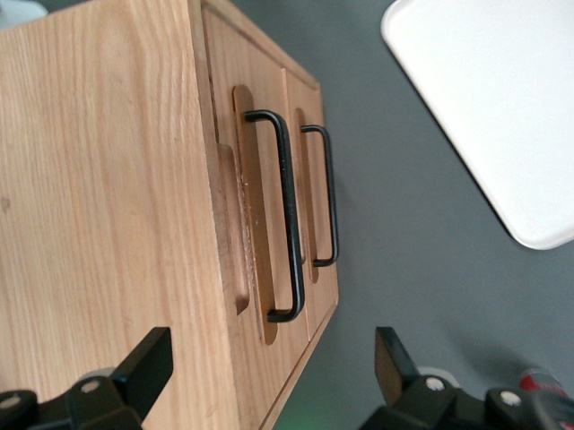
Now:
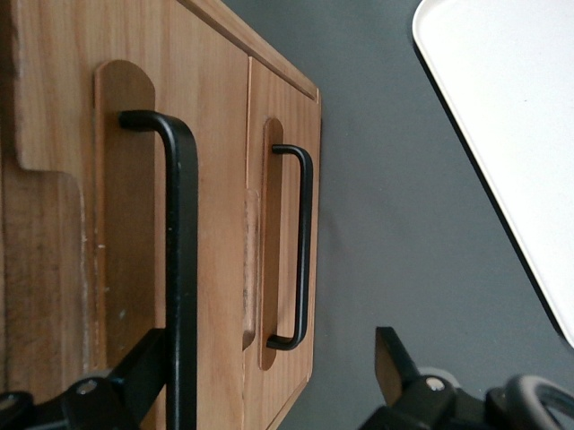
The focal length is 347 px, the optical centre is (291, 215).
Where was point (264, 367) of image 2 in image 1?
[313, 281]
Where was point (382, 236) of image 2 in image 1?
[378, 187]
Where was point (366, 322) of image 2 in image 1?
[375, 253]
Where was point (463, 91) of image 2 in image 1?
[424, 73]
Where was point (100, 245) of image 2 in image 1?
[245, 184]
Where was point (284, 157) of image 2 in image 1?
[307, 134]
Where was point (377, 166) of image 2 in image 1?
[368, 135]
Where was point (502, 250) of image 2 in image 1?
[465, 184]
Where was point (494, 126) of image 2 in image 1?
[449, 96]
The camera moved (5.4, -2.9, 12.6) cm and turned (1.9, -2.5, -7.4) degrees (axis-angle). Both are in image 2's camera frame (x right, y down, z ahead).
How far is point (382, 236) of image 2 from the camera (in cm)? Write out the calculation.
In image 1: (378, 187)
Lens distortion: small
With the camera's turn undone = (378, 187) rotated by (-1.9, 2.5, 7.4) degrees = (396, 211)
Parallax in y = 211 - 236 = -25 px
Pixels from centre = 211 - 215 = -4 px
Depth = (focal length × move down - pixels from centre × move ahead) / parallax = (347 × (-2.9) - (-4) × 12.6) / (-25) = (-1006.3 - (-50.4)) / (-25) = -955.9 / (-25) = 38.2 cm
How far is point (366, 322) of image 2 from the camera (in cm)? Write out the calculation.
In image 1: (375, 253)
Lens distortion: small
With the camera's turn undone = (375, 253) rotated by (-1.9, 2.5, 7.4) degrees = (385, 277)
Parallax in y = 277 - 322 = -45 px
Pixels from centre = 277 - 215 = 62 px
Depth = (focal length × move down - pixels from centre × move ahead) / parallax = (347 × (-2.9) - 62 × 12.6) / (-45) = (-1006.3 - 781.2) / (-45) = -1787.5 / (-45) = 39.7 cm
